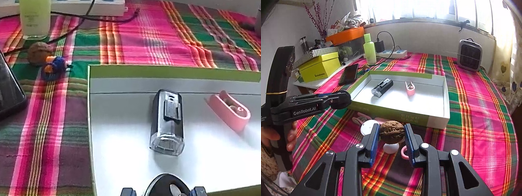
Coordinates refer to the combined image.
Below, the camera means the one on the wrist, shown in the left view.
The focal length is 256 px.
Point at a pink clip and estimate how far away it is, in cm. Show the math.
Position in the image: (229, 111)
Edge pixels: (212, 94), (246, 124)
Span in the image = sqrt((246 - 212)^2 + (124 - 94)^2) = 45 px
Actual span: about 4.7 cm
Depth = focal length * actual span / span in the image = 256 * 4.7 / 45 = 26.7 cm
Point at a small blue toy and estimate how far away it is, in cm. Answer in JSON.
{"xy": [55, 68], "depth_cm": 25.9}
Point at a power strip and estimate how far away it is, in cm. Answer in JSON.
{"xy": [79, 1], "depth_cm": 38.5}
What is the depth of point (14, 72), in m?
0.260
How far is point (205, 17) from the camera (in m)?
0.497
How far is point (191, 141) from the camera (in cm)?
23.5
